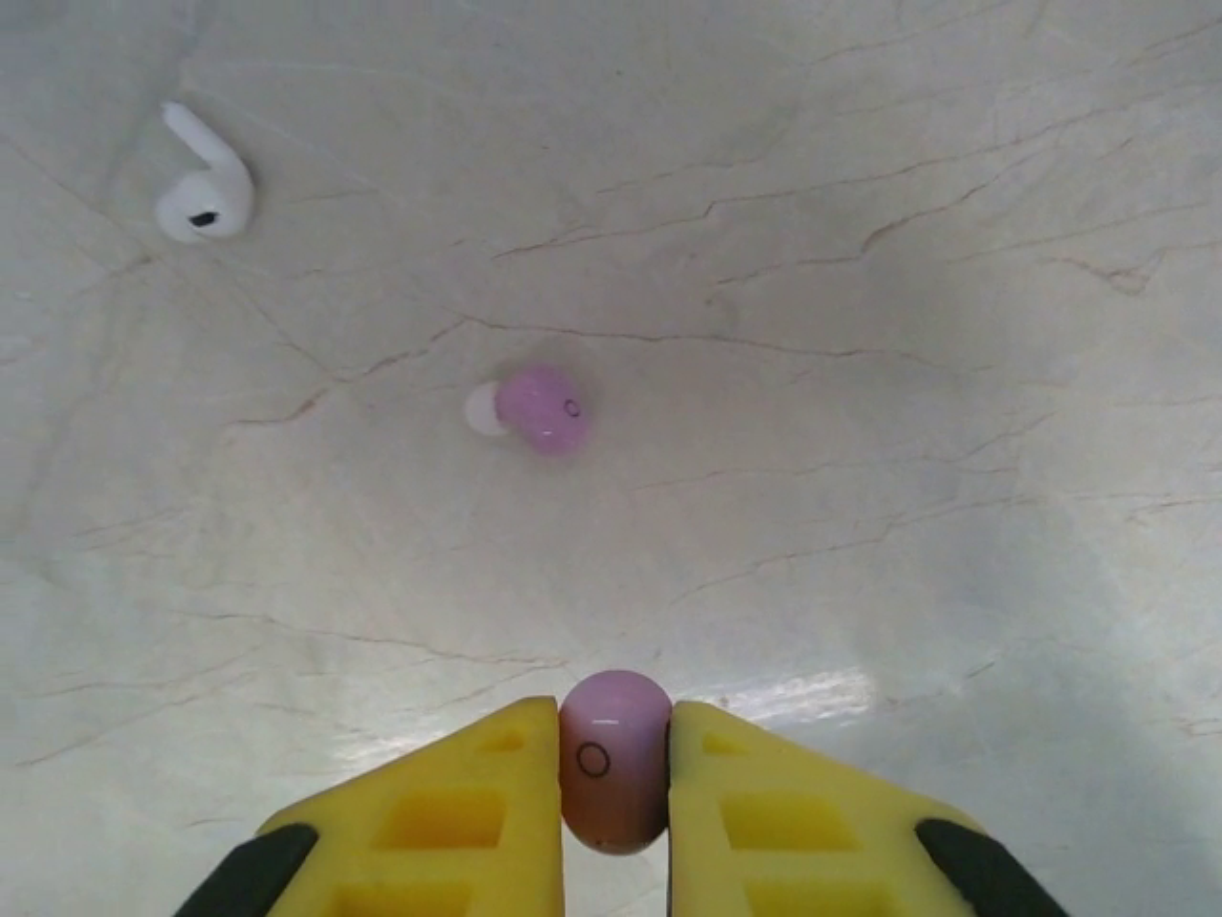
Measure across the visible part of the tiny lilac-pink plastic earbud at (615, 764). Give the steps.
Physical size ≈ 2.1 cm
Endpoints: (615, 671), (615, 854)
Size in the image = 854 − 671 = 183 px
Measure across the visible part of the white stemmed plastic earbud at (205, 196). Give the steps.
Physical size ≈ 2.6 cm
Endpoints: (202, 239), (210, 128)
Size in the image = √((210 − 202)² + (239 − 128)²) = 111 px
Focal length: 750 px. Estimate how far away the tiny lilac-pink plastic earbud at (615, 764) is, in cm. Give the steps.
Distance = focal length × physical size / size in the image = 750 × 2.1 / 183 = 8.6 cm
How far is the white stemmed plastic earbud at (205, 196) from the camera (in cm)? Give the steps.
Distance = focal length × physical size / size in the image = 750 × 2.6 / 111 = 17.6 cm
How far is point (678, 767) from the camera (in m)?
0.07
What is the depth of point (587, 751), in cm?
8.4
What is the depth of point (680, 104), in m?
0.16
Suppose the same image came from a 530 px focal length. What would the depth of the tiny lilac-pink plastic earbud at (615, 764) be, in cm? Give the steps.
Distance = focal length × physical size / size in the image = 530 × 2.1 / 183 = 6.1 cm
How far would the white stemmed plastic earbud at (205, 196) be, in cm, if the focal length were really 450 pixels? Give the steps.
Distance = focal length × physical size / size in the image = 450 × 2.6 / 111 = 10.5 cm
